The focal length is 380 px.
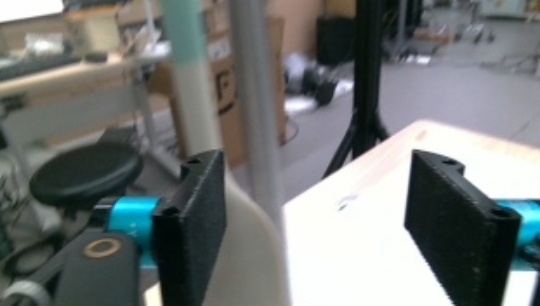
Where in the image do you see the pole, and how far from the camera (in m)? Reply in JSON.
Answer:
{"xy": [256, 82], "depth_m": 0.178}

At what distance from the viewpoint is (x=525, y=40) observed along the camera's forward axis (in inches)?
155.03

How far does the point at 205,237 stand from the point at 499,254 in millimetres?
60

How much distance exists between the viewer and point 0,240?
4.603ft

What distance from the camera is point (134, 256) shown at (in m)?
0.068

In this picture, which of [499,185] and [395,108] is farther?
[395,108]

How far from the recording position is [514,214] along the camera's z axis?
2.67 inches

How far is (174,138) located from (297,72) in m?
1.011

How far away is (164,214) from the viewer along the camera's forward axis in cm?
7.3

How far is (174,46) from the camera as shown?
0.114 metres

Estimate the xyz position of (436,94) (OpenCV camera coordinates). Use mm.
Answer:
(1225, -427, 2734)

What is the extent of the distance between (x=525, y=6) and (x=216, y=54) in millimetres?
4790

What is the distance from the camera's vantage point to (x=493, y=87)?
2786mm

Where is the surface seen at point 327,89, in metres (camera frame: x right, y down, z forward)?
(0.396, -0.435, 2.597)

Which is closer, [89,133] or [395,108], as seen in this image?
[89,133]

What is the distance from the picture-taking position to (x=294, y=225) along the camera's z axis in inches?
19.62

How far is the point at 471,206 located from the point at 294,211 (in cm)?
45.6

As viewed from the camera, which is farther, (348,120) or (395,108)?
(395,108)
